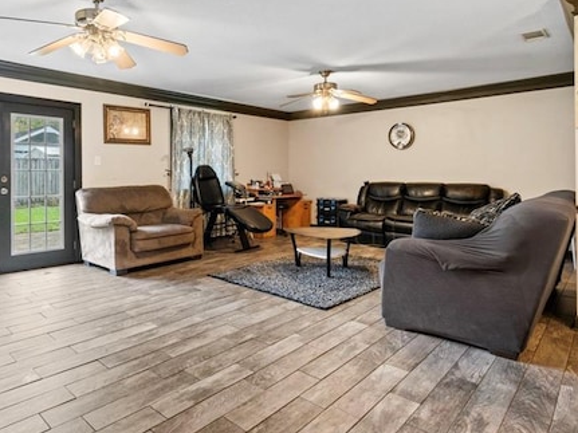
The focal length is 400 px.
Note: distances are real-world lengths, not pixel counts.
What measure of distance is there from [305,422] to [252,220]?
374cm

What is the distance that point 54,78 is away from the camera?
4.33 m

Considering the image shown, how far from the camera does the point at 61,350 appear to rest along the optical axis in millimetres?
2376

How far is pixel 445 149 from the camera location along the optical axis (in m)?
6.50

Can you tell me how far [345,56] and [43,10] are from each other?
2845 millimetres

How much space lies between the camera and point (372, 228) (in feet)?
20.3

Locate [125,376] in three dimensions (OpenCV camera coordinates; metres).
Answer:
(-0.89, 0.86, 2.12)

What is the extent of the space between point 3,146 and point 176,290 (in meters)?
2.53

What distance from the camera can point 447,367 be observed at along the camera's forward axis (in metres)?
2.45

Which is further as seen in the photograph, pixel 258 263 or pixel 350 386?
pixel 258 263

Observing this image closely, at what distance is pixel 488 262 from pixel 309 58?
2753 mm

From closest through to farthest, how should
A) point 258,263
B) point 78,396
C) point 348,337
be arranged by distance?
point 78,396
point 348,337
point 258,263

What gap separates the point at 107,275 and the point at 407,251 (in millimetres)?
3057

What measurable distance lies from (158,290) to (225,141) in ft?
11.7

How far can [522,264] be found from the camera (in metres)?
2.55

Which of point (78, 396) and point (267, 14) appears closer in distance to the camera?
point (78, 396)

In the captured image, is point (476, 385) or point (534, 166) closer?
point (476, 385)

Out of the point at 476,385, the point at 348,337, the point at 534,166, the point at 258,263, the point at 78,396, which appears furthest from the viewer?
the point at 534,166

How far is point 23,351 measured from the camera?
91.8 inches

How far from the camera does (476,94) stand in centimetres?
613

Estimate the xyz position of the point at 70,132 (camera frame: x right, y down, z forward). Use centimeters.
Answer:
(-267, -103, 460)

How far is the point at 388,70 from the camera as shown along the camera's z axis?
193 inches

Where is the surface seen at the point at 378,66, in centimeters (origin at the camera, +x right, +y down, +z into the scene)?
(99, -170, 471)
